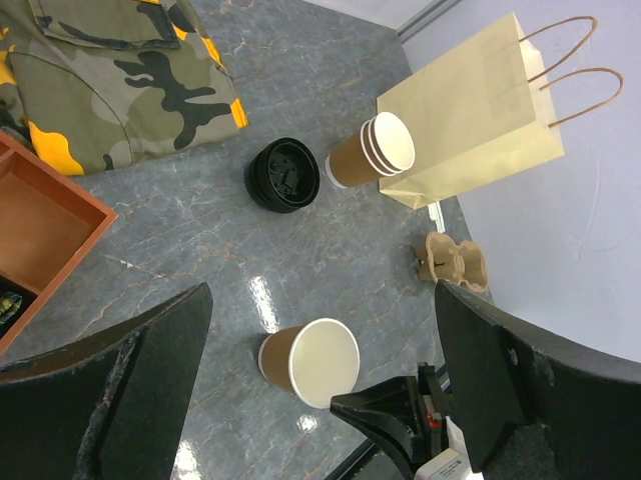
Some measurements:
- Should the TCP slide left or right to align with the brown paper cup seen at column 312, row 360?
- Left.
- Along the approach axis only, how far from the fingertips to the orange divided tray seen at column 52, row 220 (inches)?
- 6.2 in.
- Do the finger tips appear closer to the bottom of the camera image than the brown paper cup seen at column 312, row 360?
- No.
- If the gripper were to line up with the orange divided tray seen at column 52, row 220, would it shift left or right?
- Left.
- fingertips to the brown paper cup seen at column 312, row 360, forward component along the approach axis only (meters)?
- 0.096 m.
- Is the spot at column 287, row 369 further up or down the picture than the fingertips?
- Down.
